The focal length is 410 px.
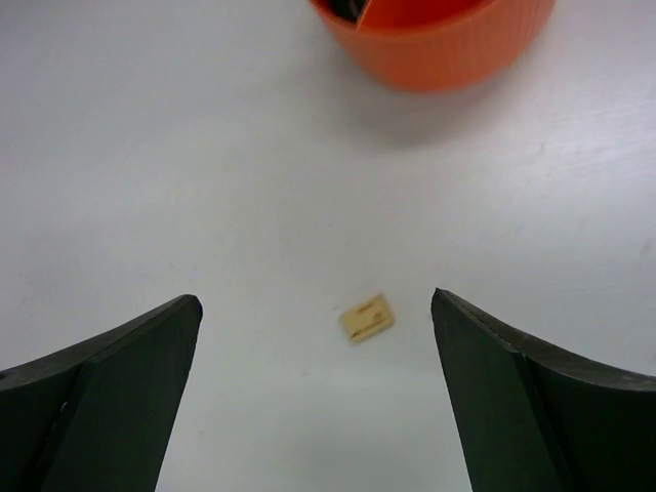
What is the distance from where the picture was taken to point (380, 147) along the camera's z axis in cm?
29.2

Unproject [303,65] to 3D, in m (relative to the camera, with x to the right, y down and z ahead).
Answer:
(-0.021, -0.146, 0.319)

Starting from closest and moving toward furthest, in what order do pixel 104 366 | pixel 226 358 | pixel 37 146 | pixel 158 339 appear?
pixel 104 366 → pixel 158 339 → pixel 226 358 → pixel 37 146

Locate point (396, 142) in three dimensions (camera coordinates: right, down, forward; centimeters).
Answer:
(4.7, -7.5, 28.8)

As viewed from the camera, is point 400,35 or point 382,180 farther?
point 382,180

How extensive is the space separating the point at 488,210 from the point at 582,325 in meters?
0.088

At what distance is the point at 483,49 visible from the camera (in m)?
0.228

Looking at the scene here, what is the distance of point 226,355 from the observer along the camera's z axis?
332 mm

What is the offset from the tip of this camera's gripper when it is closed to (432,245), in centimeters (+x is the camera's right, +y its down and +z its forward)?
(7.4, -2.2, 12.5)

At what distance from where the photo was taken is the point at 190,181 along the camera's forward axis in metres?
0.356

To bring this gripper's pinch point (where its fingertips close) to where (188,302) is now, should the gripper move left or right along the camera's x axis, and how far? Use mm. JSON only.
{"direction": "left", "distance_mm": 43}

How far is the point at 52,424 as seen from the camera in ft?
0.232

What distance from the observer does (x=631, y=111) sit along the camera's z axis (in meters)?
0.235

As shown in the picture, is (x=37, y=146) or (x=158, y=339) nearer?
(x=158, y=339)

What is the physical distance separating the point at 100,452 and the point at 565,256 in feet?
0.827

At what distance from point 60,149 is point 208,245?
223 mm

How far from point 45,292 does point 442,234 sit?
0.407 meters

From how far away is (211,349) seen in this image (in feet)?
1.108

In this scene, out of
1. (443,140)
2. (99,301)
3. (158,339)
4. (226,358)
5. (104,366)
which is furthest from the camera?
(99,301)

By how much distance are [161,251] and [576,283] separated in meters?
0.325

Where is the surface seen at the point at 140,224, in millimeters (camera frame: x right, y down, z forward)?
(-176, -22, 375)

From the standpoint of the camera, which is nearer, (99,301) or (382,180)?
(382,180)

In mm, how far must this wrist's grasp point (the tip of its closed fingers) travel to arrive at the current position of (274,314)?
175

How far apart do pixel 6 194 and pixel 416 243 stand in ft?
1.527

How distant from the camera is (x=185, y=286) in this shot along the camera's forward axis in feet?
1.153

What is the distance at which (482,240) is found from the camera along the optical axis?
0.263m

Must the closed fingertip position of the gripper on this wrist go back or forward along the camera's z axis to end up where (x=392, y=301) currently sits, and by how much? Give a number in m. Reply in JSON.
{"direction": "forward", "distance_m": 0.133}
